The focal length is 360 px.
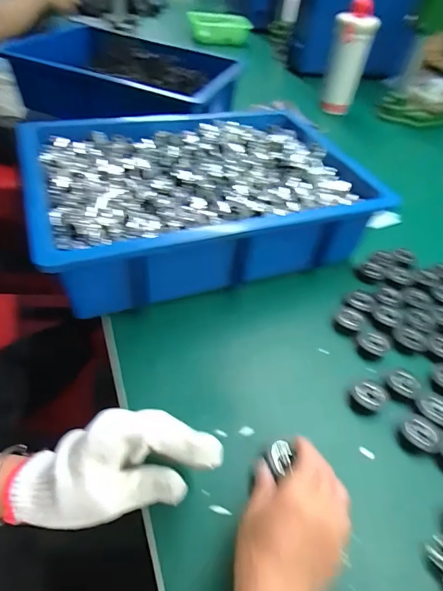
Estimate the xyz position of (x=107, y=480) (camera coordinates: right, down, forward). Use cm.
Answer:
(-8.3, 13.4, 26.5)

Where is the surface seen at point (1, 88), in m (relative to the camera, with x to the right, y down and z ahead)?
(-0.890, -0.835, 1.473)

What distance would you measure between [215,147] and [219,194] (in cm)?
9.1

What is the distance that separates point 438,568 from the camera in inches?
11.72

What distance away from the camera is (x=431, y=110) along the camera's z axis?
1.07 meters

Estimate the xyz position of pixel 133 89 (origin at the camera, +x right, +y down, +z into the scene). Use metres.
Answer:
(-0.179, -0.418, 0.741)

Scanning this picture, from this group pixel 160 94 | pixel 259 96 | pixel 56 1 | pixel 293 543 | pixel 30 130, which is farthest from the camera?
pixel 56 1

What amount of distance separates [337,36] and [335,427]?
1093mm

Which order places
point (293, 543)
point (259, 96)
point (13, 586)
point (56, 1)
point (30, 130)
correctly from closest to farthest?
point (293, 543) → point (13, 586) → point (30, 130) → point (259, 96) → point (56, 1)

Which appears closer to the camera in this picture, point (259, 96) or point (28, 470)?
point (28, 470)

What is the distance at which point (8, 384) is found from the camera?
2.063 ft

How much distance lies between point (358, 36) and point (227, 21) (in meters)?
0.96

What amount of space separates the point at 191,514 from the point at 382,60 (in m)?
1.36

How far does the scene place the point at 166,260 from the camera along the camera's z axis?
1.314 ft

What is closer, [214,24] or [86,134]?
[86,134]

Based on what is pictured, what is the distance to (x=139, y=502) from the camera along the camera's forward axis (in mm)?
266

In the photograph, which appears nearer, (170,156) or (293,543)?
(293,543)

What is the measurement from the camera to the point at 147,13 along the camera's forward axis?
2.03m

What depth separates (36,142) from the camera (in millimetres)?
545

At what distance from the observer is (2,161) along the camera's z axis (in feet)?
4.71

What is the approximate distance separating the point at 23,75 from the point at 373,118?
0.92 metres

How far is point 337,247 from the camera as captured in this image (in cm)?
56.7

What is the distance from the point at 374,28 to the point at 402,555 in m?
1.15
